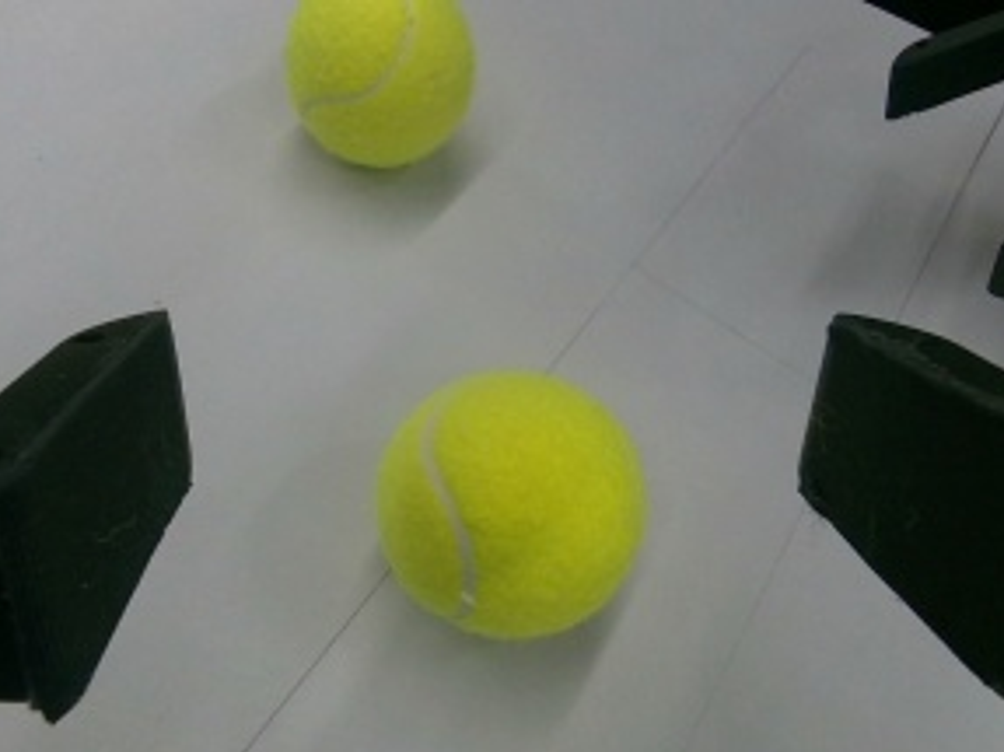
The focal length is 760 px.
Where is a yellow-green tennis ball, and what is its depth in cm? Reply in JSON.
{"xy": [379, 50], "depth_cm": 23.7}
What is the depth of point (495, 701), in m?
0.20
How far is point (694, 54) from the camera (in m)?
0.36
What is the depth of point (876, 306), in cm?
29.3
